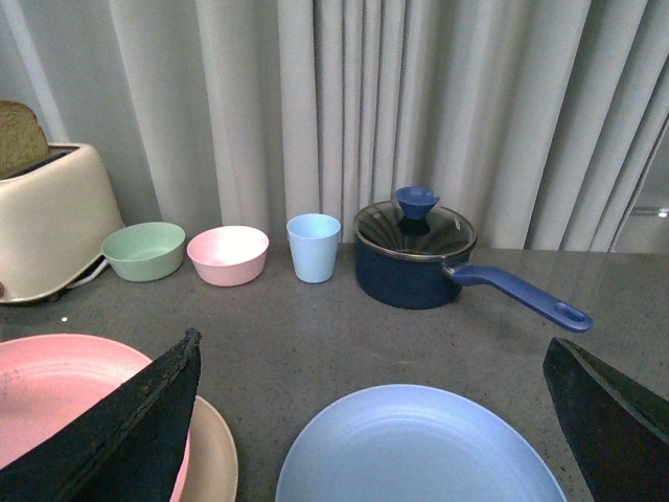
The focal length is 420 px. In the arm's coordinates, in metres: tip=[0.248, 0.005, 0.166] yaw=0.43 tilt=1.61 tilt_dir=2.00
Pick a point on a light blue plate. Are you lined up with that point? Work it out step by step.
Light blue plate: pixel (391, 443)
Where the gripper would land, going straight down: below the picture
Offset right in the picture ≈ 0.038 m
Offset up in the picture ≈ 0.173 m
Picture right, in the arm's axes = (cos(yaw), sin(yaw)) = (cos(0.43), sin(0.43)) = (0.909, 0.417)
Picture up, in the arm's axes = (-sin(yaw), cos(yaw)) = (-0.417, 0.909)
Move = offset right × picture right + offset up × picture up = 0.038 × (0.909, 0.417) + 0.173 × (-0.417, 0.909) = (-0.038, 0.173) m
Goal = tip + move = (0.248, 0.005) + (-0.038, 0.173) = (0.210, 0.178) m
Distance to move = √((-0.038)² + 0.173²) = 0.177 m
Lined up (within 0.02 m)? 0.177 ≥ 0.02, so no
